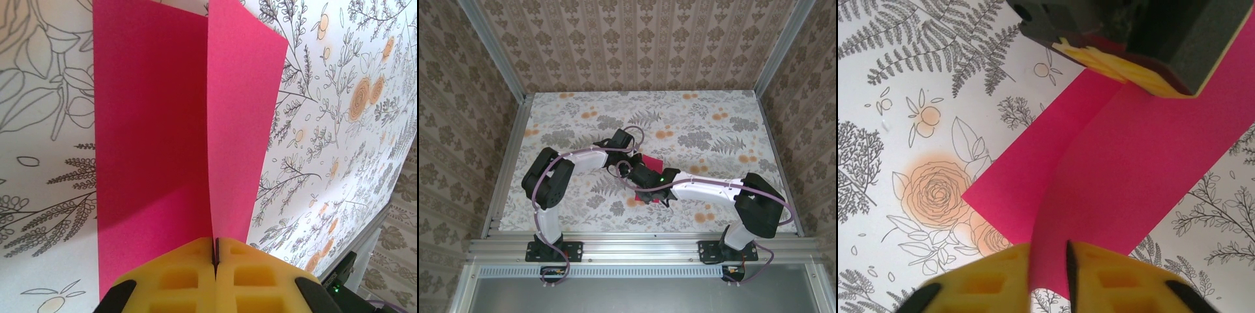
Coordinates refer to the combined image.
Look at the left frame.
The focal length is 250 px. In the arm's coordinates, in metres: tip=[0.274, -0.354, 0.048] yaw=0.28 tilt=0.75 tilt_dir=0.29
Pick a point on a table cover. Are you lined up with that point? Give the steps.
Table cover: pixel (329, 140)
Where the gripper would land if lowered straight down: (169, 213)
Error right in the image ≈ 0.157 m
Error up in the image ≈ -0.010 m (measured parallel to the ground, though from here the point appears above the landing spot)
Image right, in the arm's axes = (cos(yaw), sin(yaw)) = (cos(0.28), sin(0.28)) = (0.961, 0.276)
Image up, in the arm's axes = (-sin(yaw), cos(yaw)) = (-0.276, 0.961)
Move = error right * image right + error up * image up = 0.157 * (0.961, 0.276) + (-0.010) * (-0.276, 0.961) = (0.154, 0.034) m
New position = tip + move = (0.274, -0.354) + (0.154, 0.034) = (0.428, -0.320) m
Distance to move = sqrt(0.154^2 + 0.034^2) = 0.158 m
Lined up (within 0.02 m)? 0.158 >= 0.02, so no
